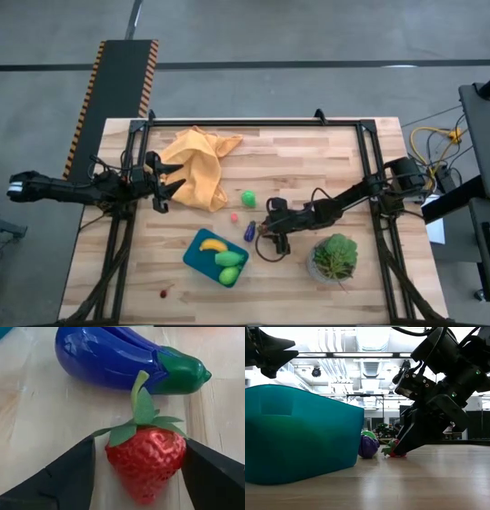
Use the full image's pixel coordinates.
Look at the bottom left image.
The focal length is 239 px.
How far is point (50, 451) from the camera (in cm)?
11.4
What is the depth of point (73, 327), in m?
0.106
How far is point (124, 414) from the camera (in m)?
0.123
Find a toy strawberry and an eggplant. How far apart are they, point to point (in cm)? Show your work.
Toy strawberry: pixel (145, 461), depth ~ 8.9 cm
Eggplant: pixel (115, 349), depth ~ 10.7 cm
Offset across the image ~ 4.7 cm
Depth offset = 10.7 - 8.9 = 1.8 cm
Straight-line distance = sqrt(offset across the image**2 + depth offset**2) = sqrt(4.7**2 + 1.8**2) = 5.0 cm
